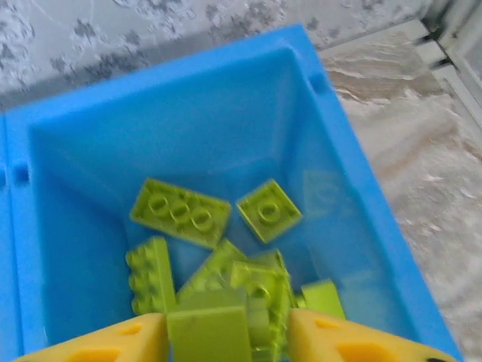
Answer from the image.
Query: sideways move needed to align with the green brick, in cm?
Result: 0.4 to the left
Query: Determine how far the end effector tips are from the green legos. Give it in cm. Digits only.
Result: 14.3
